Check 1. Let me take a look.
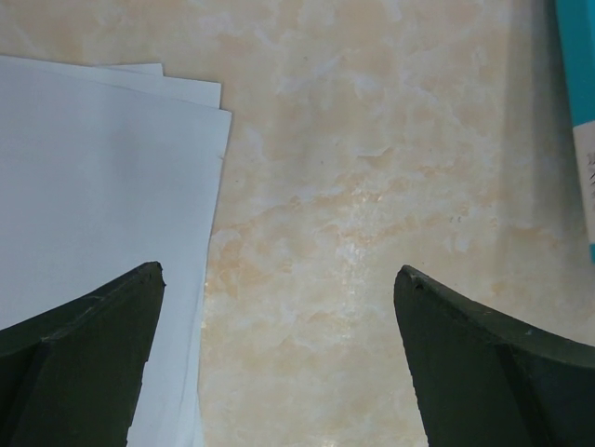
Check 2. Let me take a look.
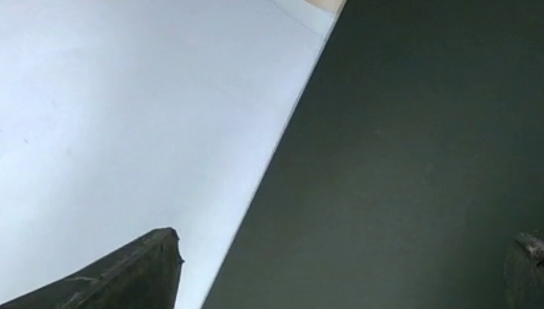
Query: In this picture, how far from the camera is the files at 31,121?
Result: 0.237 m
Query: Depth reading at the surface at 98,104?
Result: 0.236 m
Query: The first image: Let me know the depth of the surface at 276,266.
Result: 0.303 m
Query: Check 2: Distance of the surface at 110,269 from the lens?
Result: 0.118 m
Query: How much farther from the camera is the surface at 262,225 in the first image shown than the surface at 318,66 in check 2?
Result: 0.063 m
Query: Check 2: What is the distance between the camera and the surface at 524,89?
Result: 0.238 m
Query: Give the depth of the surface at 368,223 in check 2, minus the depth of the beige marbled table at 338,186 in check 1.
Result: -0.043 m
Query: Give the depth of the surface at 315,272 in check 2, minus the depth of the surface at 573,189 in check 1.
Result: -0.078 m
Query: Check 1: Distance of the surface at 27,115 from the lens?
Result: 0.249 m
